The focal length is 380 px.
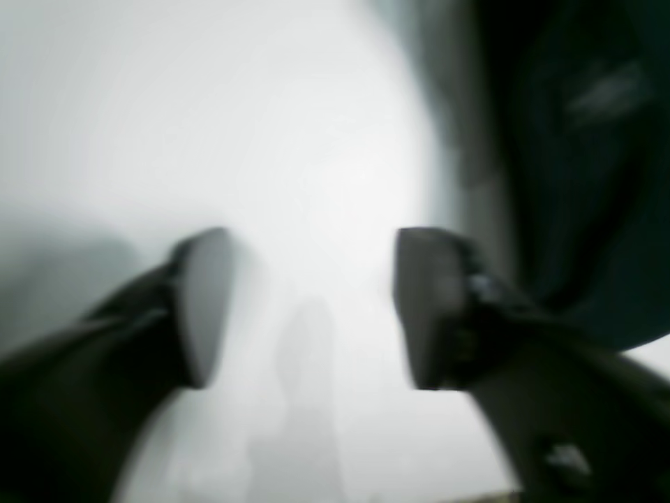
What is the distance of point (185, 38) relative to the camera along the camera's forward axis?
0.597 feet

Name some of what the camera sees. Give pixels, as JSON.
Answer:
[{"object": "T-shirt", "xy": [619, 175]}]

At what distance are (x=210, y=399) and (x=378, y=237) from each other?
11.0 cm

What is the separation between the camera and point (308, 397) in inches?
7.00

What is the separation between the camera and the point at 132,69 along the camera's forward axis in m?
0.178

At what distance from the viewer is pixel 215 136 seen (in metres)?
0.181

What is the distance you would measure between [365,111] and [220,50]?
0.077 metres

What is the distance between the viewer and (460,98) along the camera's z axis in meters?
0.189

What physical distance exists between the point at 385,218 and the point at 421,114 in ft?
0.178

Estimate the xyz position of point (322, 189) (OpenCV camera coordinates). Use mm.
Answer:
(-6, -30, 183)

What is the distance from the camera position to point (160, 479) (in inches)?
6.65

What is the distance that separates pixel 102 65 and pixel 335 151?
119 millimetres

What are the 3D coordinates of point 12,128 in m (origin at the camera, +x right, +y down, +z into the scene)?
(-0.150, -0.057, 0.169)

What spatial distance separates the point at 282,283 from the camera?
178 mm

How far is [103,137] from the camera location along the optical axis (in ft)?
0.574
